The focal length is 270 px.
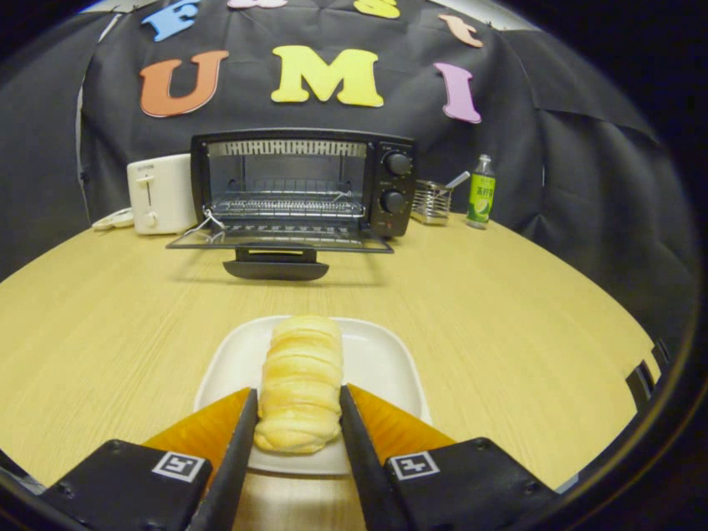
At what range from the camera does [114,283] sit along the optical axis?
8.62 inches

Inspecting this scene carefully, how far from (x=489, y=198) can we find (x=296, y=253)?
52.4cm

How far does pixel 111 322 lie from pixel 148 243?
0.224 metres

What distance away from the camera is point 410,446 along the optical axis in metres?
0.082

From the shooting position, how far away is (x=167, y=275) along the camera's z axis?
0.250 metres

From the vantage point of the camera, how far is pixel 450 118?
734 mm

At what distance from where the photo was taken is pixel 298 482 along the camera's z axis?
87mm

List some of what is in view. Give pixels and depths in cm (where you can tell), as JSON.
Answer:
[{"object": "toaster oven", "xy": [302, 185], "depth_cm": 53.8}, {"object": "green bottle", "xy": [481, 192], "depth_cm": 57.2}, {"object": "white toaster", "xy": [162, 193], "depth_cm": 32.7}, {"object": "wire holder", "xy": [431, 201]}, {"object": "oven door", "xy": [277, 239]}, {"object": "bread roll", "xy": [300, 383], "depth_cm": 11.7}]

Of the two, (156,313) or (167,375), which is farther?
(156,313)

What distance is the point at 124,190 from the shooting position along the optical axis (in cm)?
60.9

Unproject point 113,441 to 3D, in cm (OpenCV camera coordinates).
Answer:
(-7.9, 7.0, 4.6)

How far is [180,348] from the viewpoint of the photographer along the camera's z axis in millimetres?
158

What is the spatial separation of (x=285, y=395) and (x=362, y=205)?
12.54 inches

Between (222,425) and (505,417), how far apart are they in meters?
0.168

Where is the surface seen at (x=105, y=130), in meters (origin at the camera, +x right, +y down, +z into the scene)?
(-0.751, -0.551, 0.494)

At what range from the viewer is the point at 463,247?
456 millimetres

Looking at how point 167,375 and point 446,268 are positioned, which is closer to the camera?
point 167,375
